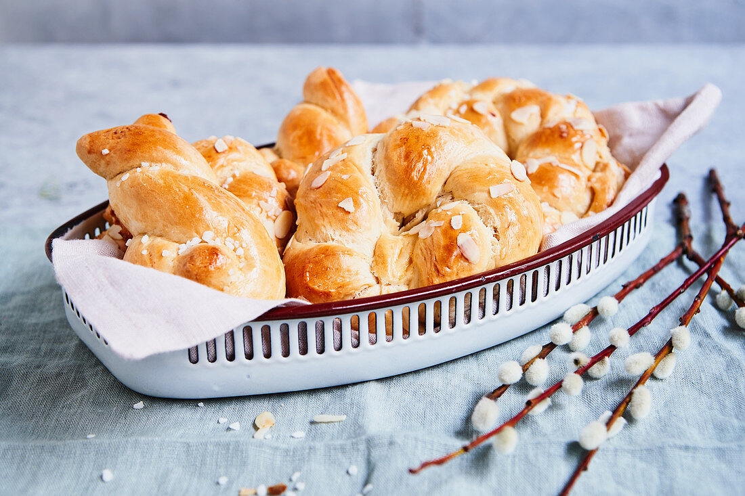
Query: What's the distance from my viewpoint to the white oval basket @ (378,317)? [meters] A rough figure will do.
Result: About 0.48 meters
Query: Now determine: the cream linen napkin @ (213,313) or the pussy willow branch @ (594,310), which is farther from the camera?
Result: The pussy willow branch
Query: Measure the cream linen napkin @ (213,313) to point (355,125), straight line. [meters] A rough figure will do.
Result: About 0.23 meters
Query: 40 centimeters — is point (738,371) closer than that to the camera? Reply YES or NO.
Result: NO
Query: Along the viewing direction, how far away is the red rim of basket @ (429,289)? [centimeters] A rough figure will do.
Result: About 47 centimeters
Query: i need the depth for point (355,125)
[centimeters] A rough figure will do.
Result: About 65 centimeters
